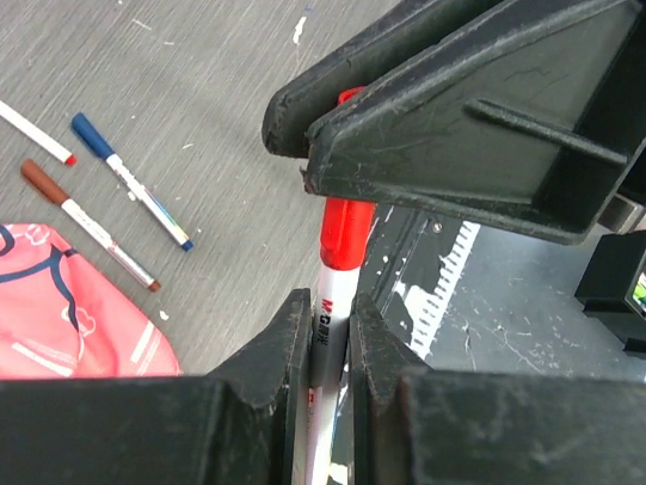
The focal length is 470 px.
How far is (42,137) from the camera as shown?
0.373 meters

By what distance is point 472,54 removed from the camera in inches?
3.76

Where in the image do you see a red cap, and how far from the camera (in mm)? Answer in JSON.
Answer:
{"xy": [344, 226], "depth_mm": 112}

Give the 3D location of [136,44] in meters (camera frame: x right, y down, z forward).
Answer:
(-0.164, -0.174, 0.415)

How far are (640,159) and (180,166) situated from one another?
0.365 meters

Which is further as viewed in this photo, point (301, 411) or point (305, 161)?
point (305, 161)

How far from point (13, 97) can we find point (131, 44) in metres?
0.105

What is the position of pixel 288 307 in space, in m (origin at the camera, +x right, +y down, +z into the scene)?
(-0.009, 0.017, 0.124)

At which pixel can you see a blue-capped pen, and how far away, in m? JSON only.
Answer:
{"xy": [129, 178], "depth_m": 0.393}

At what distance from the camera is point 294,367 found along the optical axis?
89 millimetres

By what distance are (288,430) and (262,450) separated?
1.05 inches

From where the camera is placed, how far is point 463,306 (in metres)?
0.521

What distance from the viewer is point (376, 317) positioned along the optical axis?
0.116 m

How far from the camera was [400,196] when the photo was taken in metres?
0.109

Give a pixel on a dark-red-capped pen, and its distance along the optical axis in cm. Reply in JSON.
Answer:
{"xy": [88, 221], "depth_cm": 37.7}

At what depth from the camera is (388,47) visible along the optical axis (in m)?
0.110

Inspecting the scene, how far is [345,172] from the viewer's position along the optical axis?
3.86 inches

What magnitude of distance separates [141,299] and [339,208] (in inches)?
13.00

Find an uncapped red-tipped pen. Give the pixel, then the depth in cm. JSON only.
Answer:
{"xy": [20, 124], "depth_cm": 36.8}

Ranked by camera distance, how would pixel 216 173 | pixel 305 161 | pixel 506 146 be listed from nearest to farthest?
1. pixel 506 146
2. pixel 216 173
3. pixel 305 161

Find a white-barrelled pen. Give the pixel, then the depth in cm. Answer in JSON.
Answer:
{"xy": [330, 351], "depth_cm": 12.8}

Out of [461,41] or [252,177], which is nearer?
[461,41]
